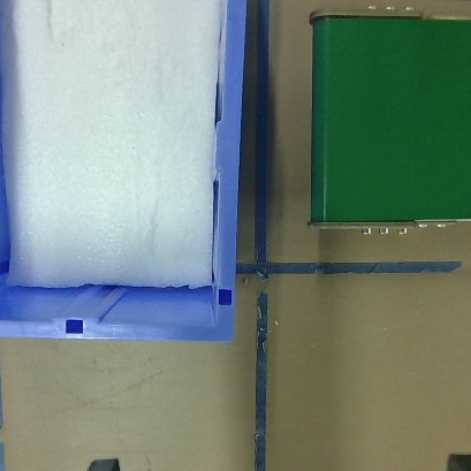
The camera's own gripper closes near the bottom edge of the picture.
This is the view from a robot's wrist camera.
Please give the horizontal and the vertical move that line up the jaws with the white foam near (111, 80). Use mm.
Left: 115 mm and up: 184 mm

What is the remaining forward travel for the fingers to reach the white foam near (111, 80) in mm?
Approximately 284 mm

